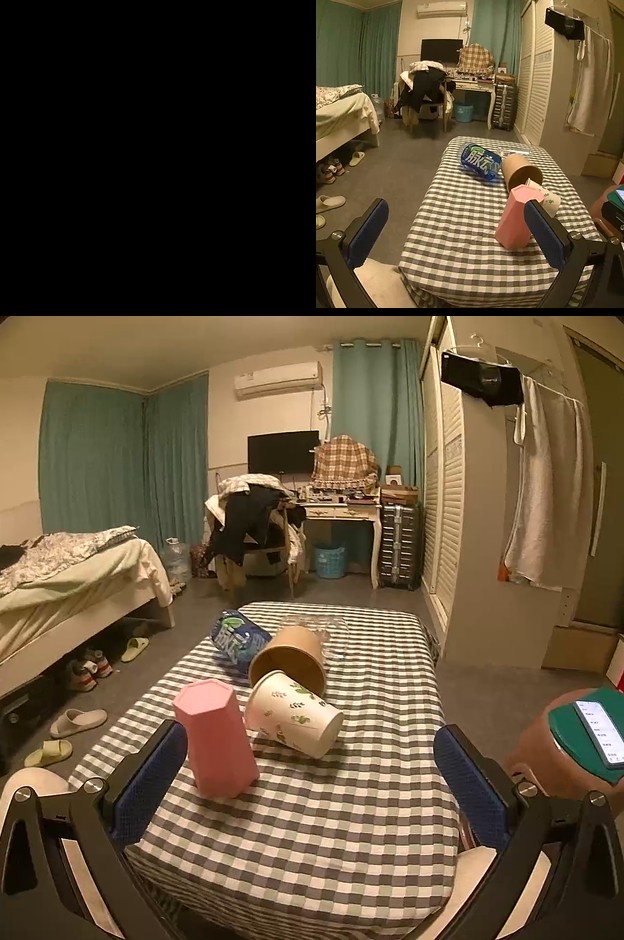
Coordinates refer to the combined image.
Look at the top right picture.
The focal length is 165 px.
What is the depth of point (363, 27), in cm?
231.7
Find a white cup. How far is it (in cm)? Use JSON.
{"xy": [550, 200], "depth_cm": 26.2}
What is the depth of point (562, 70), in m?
1.00
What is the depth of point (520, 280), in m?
0.17
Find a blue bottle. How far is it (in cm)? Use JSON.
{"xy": [480, 161], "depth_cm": 39.3}
